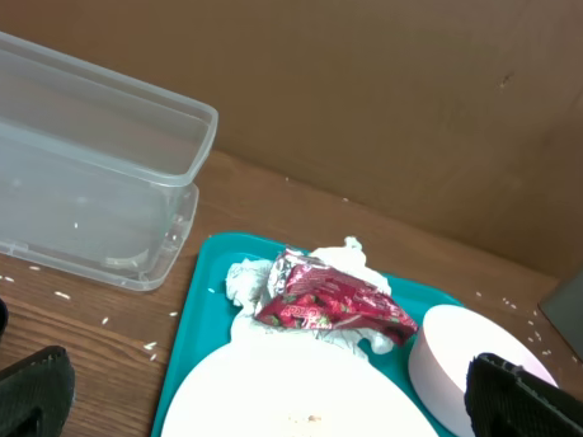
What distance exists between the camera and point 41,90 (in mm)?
400

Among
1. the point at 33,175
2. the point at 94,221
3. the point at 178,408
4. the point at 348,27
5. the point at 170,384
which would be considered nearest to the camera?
the point at 178,408

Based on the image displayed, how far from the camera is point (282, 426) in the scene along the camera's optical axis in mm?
253

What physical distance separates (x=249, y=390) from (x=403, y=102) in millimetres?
438

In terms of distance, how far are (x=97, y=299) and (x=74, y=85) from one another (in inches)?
8.92

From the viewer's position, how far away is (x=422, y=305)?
0.450 metres

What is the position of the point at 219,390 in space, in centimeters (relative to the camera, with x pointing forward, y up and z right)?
(25.2, -10.7, -4.5)

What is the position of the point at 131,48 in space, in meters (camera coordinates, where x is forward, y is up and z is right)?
(0.549, 0.230, -0.217)

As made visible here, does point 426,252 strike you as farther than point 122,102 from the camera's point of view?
Yes

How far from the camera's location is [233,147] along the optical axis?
1.998 ft

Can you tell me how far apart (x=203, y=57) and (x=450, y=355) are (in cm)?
46.2

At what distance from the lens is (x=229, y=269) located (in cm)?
36.5

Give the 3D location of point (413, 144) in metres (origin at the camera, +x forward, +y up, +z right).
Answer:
(0.590, 0.105, 0.171)

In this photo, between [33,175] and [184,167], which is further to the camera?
[184,167]

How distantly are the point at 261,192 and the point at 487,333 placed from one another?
0.312 metres

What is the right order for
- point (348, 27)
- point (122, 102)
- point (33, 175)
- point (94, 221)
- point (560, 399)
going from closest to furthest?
1. point (560, 399)
2. point (33, 175)
3. point (94, 221)
4. point (122, 102)
5. point (348, 27)

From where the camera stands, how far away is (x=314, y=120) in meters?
0.582

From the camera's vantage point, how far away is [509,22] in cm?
51.0

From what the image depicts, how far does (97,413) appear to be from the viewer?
0.231 m

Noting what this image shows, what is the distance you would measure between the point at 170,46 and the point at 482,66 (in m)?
0.406

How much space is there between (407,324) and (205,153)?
212 millimetres

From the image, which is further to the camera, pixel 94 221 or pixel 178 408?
pixel 94 221

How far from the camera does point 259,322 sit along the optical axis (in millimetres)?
324
